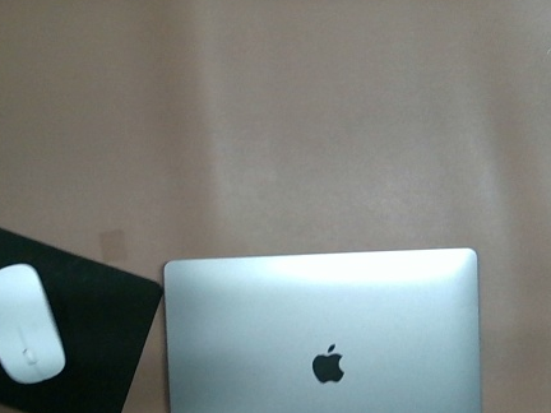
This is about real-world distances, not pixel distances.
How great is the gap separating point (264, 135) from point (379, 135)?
0.368 feet

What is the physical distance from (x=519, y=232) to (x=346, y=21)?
270 mm

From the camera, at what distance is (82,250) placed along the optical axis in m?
0.46

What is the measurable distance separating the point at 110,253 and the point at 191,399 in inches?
6.36

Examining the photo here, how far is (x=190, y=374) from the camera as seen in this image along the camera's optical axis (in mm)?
458

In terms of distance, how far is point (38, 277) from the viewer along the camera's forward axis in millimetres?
457

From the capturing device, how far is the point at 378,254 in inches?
18.98

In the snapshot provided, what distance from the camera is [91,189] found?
0.47 meters

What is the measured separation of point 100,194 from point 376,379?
32.2cm

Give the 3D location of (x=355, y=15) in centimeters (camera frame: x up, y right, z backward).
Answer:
(18.4, 7.7, -50.2)

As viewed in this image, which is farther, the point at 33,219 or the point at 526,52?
the point at 526,52

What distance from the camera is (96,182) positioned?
469 mm

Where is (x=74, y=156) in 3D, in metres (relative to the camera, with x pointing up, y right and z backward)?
(0.048, -0.193, -0.469)

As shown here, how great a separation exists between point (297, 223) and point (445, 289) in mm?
159

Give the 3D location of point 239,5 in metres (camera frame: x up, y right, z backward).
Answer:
(0.192, -0.036, -0.493)

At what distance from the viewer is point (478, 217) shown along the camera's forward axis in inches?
19.65

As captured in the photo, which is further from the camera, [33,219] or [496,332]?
[496,332]

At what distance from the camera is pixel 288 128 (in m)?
0.49

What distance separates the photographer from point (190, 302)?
1.516 feet

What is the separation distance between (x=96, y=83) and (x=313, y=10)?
0.22 metres

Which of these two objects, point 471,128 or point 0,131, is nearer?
point 0,131
